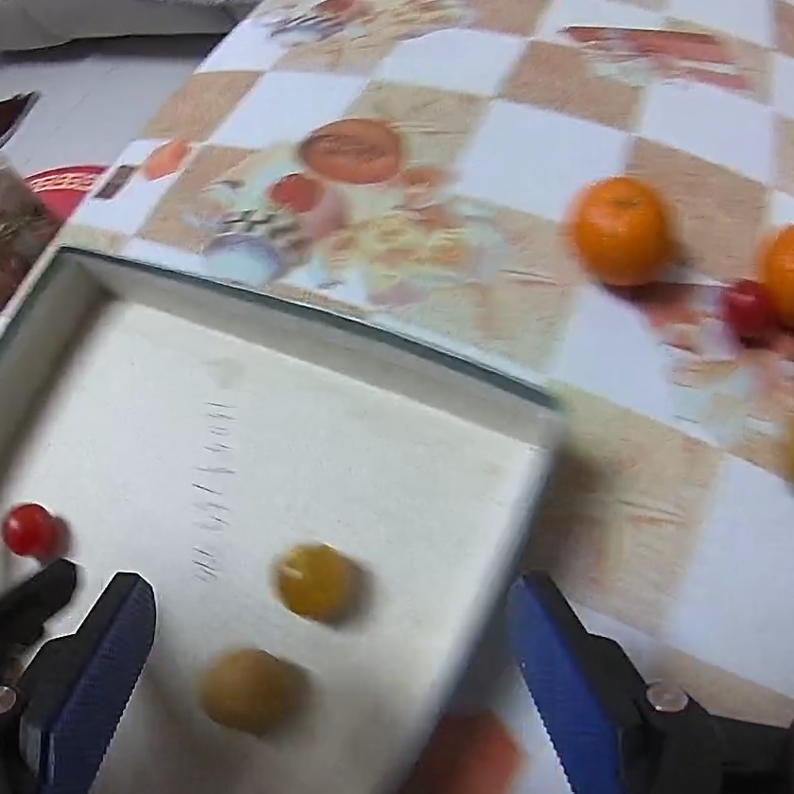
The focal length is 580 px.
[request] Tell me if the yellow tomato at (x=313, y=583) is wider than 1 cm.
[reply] yep
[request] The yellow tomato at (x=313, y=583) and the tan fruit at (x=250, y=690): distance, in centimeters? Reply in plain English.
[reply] The tan fruit at (x=250, y=690) lies at a distance from the yellow tomato at (x=313, y=583) of about 3.5 cm.
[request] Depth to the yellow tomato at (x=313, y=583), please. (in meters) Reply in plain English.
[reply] In camera coordinates, the yellow tomato at (x=313, y=583) has a depth of 0.158 m.
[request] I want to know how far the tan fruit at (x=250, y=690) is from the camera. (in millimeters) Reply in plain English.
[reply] The distance from the camera to the tan fruit at (x=250, y=690) is 148 mm.
